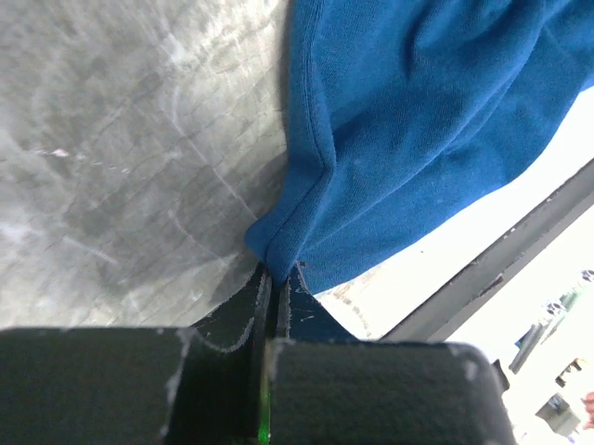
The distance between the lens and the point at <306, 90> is 12cm.
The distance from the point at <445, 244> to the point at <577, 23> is 15cm.
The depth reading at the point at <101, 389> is 3cm.
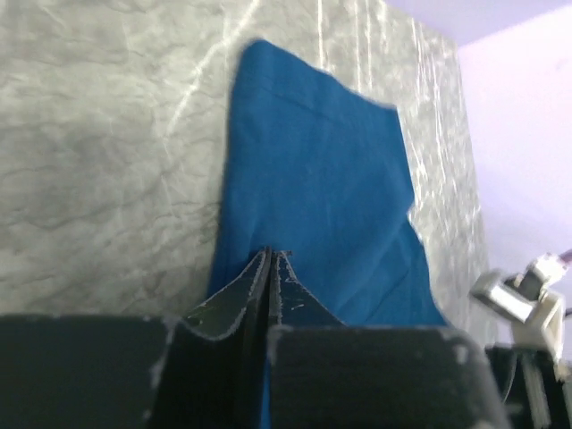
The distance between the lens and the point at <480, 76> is 47cm.
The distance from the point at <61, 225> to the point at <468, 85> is 53cm.
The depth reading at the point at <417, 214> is 30cm.
